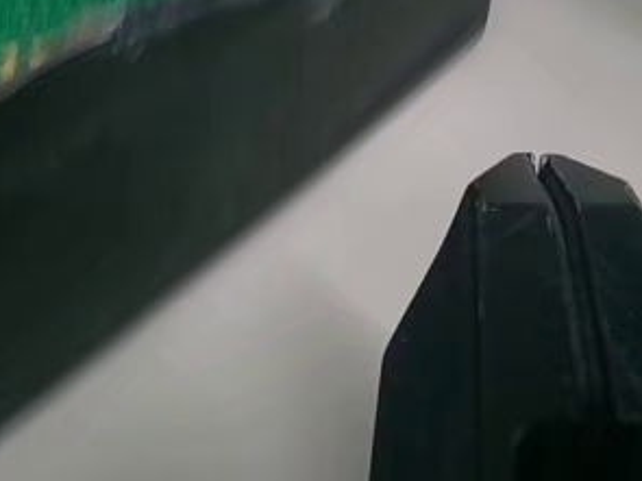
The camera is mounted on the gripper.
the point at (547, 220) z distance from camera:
73 mm
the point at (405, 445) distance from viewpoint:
64 mm
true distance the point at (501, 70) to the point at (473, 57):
9 mm
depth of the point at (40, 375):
157 mm
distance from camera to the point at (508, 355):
62 mm
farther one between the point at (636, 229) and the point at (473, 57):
the point at (473, 57)
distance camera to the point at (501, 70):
231 mm
